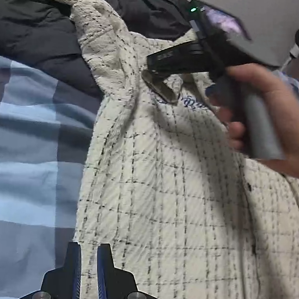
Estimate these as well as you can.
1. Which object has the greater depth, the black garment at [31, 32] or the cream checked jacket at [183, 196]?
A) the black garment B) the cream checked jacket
A) the black garment
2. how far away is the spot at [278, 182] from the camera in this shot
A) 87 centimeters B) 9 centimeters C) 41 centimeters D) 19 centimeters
C) 41 centimeters
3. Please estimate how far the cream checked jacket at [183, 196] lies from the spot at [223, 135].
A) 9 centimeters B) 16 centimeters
B) 16 centimeters
